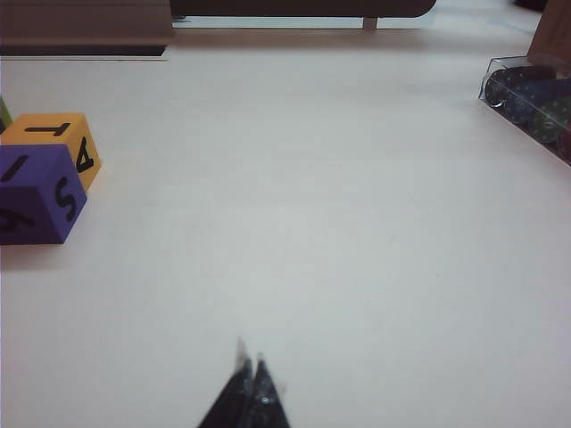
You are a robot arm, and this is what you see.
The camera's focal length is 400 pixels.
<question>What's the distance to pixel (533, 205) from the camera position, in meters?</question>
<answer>0.326m</answer>
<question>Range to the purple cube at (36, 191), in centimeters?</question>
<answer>25.7cm</answer>
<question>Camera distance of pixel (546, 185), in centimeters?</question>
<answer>34.8cm</answer>
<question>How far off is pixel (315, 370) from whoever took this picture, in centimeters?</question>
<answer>21.4cm</answer>
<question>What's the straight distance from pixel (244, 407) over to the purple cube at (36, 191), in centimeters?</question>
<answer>23.6cm</answer>
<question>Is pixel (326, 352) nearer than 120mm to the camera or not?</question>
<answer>no</answer>
